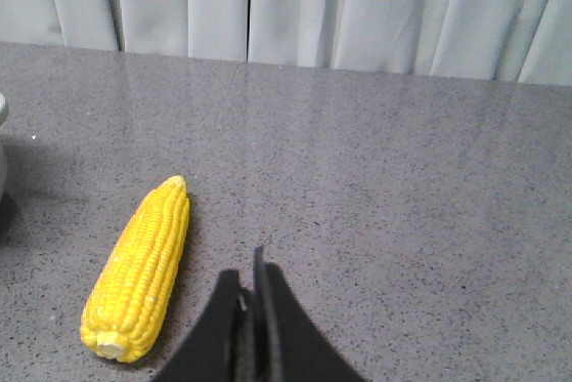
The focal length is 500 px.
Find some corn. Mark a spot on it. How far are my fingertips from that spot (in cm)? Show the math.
Where the fingertips would meet: pixel (254, 306), depth ≈ 11.7 cm
Corn: pixel (142, 267), depth ≈ 34.2 cm
Forward = object depth − fingertip depth = 34.2 − 11.7 = 22.5 cm
Right of the fingertips ≈ -7.0 cm
Down from the fingertips ≈ 3.5 cm
Straight-line distance = √(forward² + right² + down²) = √(22.5² + (-7.0)² + 3.5²) = 23.8 cm
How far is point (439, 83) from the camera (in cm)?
71.7
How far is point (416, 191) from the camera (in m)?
0.500
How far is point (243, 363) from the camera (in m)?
0.086
